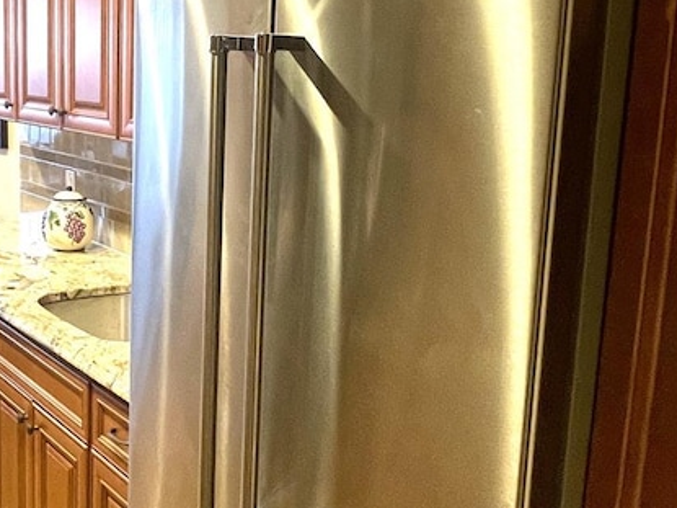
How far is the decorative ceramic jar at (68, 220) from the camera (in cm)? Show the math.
Edge pixels: (68, 188), (68, 252)
Real size ≈ 22.5 cm
Apparent size = 252 − 188 = 64 px
Focal length ≈ 850 px
Distance = focal length × real size / apparent size = 850 × 22.5 / 64 = 298.8 cm
